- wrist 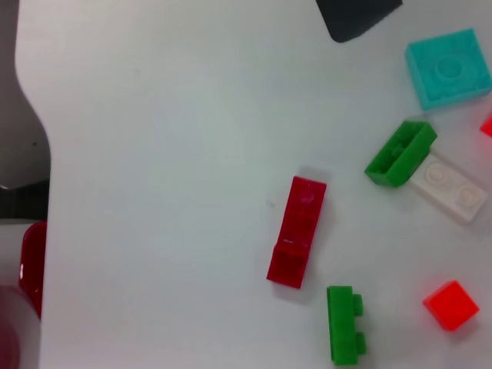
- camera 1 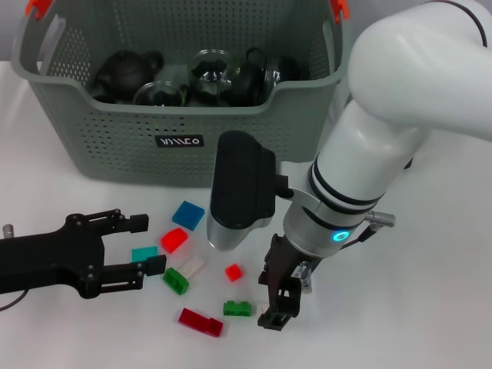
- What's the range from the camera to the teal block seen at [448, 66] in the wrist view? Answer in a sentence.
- The teal block seen at [448, 66] in the wrist view sits about 220 millimeters away.
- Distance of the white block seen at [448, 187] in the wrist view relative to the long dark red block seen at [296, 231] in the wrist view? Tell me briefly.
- Roughly 70 millimeters in a straight line.
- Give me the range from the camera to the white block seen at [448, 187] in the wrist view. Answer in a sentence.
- Its depth is about 209 millimeters.
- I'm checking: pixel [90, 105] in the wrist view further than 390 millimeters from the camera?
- no
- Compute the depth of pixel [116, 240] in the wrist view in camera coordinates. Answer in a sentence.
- Its depth is about 225 millimeters.
